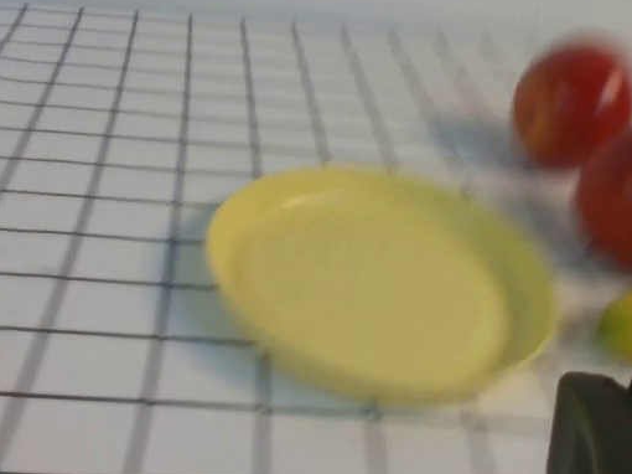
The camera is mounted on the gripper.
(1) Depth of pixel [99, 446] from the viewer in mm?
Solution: 283 millimetres
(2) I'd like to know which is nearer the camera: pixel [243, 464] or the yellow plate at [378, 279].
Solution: pixel [243, 464]
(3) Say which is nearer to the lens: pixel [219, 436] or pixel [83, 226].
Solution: pixel [219, 436]
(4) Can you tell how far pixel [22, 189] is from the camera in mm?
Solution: 439 millimetres
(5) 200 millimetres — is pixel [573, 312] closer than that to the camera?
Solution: no
